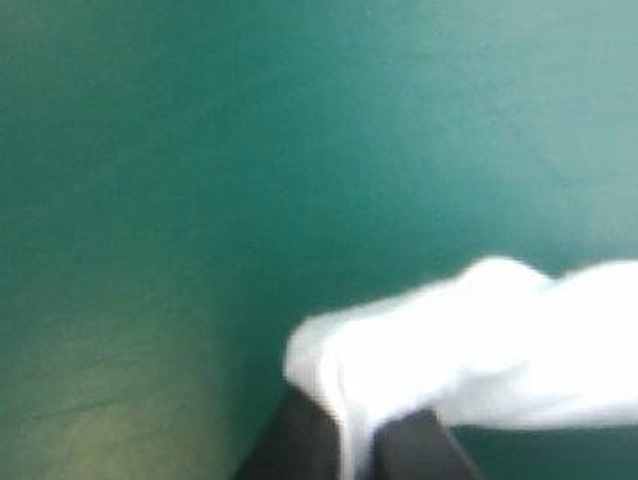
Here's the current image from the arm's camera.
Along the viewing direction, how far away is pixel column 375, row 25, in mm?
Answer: 153
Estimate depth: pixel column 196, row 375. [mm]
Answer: 156
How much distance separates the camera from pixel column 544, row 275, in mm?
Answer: 145
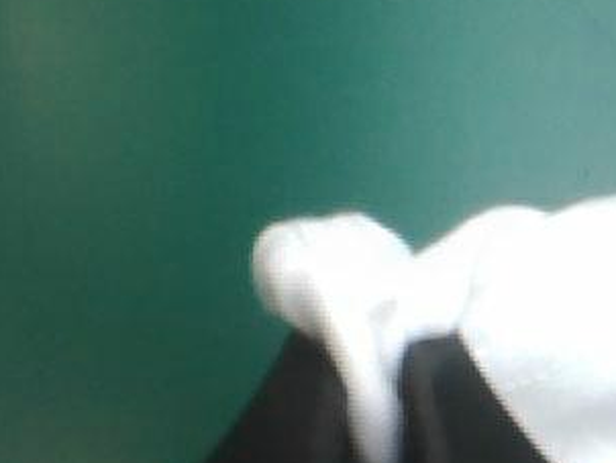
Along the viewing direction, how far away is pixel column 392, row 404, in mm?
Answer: 104
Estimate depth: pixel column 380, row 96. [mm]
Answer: 335
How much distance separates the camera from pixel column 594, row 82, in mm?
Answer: 327
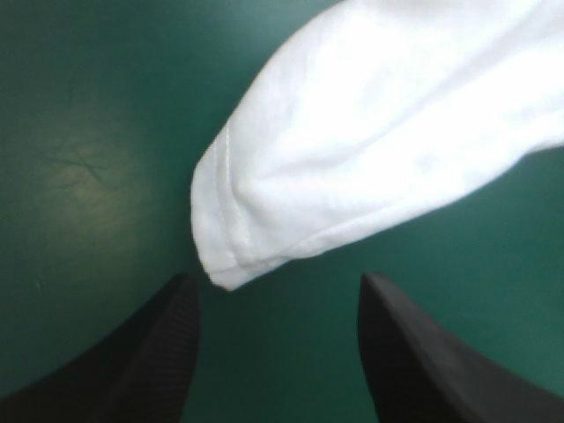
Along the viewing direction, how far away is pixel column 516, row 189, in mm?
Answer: 152
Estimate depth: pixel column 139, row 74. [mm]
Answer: 143
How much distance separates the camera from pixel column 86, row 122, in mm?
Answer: 146
